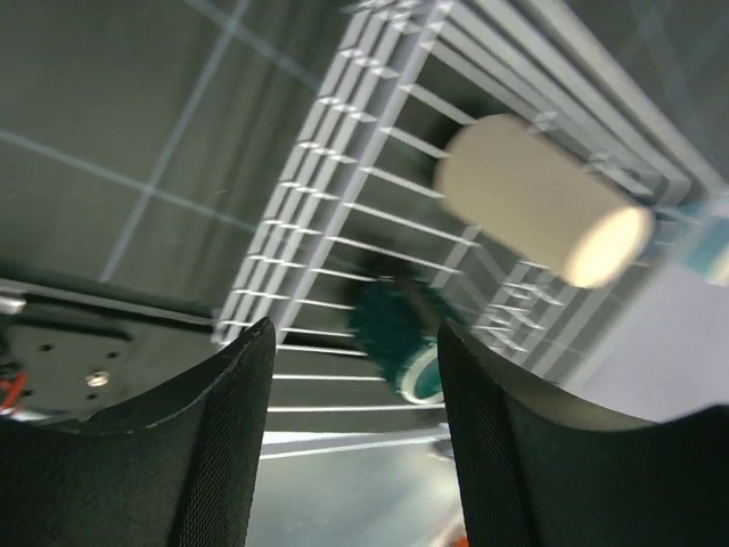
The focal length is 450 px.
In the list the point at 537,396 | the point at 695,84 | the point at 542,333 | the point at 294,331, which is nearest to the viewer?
the point at 537,396

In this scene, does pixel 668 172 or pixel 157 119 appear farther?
pixel 668 172

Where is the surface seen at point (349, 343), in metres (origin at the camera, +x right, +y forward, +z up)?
(-0.016, 0.445, -0.067)

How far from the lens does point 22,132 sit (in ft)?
0.748

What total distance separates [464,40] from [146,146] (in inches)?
9.02

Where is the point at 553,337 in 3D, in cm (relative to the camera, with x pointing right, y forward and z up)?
(28.3, 67.3, -9.3)

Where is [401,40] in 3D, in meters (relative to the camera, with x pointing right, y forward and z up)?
(0.024, 0.298, 0.158)

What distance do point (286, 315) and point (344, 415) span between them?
18.2cm

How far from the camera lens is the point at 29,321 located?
0.281 meters

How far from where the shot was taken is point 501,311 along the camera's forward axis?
0.557 metres

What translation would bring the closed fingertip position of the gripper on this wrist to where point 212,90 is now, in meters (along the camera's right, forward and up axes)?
(-0.087, 0.111, 0.127)

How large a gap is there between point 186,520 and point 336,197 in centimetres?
28.8

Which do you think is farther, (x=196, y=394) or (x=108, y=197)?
(x=108, y=197)

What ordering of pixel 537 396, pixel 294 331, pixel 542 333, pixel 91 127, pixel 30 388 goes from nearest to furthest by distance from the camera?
pixel 537 396 < pixel 91 127 < pixel 30 388 < pixel 294 331 < pixel 542 333

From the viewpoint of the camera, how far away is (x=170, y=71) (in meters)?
0.245

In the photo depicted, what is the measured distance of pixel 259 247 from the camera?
33.5 centimetres

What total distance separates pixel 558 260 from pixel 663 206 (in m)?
0.446

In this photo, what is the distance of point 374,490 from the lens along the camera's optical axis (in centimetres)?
65.8

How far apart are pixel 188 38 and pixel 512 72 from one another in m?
0.246

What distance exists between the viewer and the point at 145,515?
63 millimetres

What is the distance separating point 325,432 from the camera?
510 millimetres

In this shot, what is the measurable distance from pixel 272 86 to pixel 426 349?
0.203 m

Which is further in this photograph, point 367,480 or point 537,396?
point 367,480

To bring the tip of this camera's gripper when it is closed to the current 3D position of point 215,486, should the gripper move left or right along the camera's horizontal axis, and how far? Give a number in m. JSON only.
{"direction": "left", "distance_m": 0.026}

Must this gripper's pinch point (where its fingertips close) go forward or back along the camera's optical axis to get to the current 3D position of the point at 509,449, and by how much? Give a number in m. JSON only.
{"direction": "back", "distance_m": 0.070}

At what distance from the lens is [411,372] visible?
326mm

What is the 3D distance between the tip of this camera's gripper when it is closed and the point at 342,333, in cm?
28.6
